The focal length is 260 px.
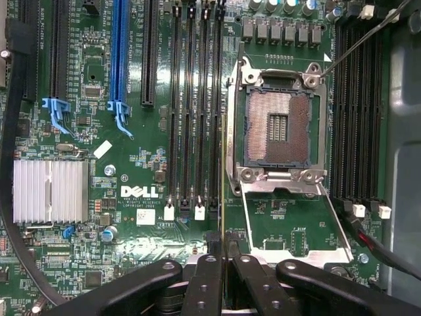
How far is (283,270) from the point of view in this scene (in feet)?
0.326

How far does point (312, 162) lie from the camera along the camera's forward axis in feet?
0.650

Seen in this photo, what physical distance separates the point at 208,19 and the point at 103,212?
0.517ft

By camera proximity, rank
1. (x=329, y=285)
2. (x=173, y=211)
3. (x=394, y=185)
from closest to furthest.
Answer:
1. (x=329, y=285)
2. (x=173, y=211)
3. (x=394, y=185)

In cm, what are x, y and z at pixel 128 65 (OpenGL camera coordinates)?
(-5.8, 6.9, -18.4)

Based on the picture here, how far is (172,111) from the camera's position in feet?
0.608

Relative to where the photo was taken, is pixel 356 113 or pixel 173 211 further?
pixel 356 113

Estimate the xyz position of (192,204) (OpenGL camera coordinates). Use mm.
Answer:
(-12, -31, -184)

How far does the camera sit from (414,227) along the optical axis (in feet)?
0.595

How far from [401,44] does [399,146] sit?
0.079 meters

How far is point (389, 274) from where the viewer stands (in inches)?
7.87

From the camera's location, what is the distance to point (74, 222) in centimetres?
18.0

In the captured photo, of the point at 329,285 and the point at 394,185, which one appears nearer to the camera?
the point at 329,285

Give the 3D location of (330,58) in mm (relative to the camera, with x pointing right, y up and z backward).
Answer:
(93, 79, -198)

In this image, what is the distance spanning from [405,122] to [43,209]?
0.872ft

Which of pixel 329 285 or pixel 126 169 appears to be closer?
pixel 329 285

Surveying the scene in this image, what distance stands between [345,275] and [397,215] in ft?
0.200

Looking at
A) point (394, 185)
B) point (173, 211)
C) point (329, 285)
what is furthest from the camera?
point (394, 185)

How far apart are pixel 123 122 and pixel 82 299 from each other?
0.393 ft

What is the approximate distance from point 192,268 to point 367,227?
0.165 m

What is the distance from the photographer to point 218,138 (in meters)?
0.188

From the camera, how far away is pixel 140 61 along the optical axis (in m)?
0.185

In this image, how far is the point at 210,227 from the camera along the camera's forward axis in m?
0.192
